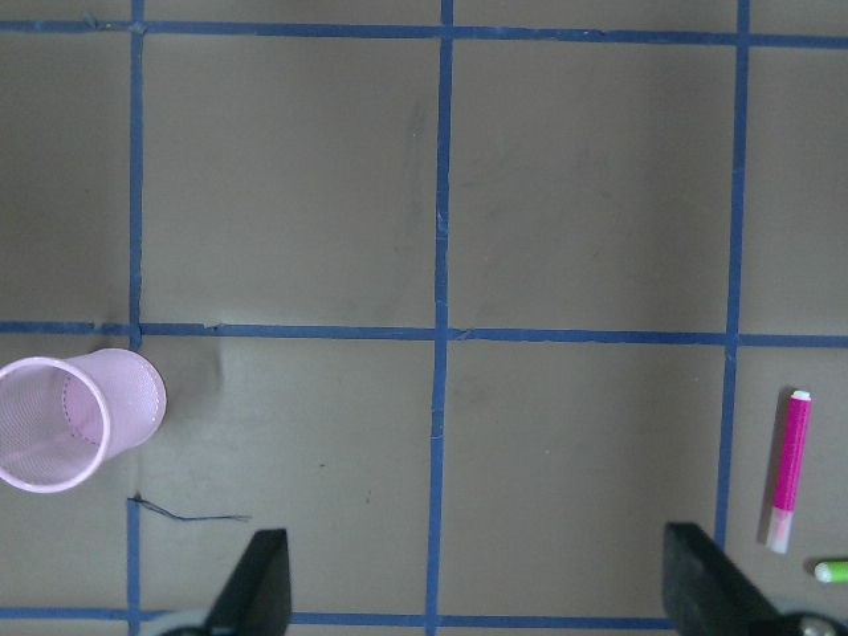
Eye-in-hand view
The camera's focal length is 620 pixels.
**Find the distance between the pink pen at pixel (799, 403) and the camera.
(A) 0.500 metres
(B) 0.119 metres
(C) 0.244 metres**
(A)

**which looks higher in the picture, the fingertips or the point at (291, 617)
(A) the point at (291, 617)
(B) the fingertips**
(B)

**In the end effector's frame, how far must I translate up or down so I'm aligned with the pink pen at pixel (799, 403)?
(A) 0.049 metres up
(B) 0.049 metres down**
(B)

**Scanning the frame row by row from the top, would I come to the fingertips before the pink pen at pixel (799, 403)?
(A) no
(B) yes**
(A)

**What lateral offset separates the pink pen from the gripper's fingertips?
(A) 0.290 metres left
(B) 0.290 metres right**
(B)

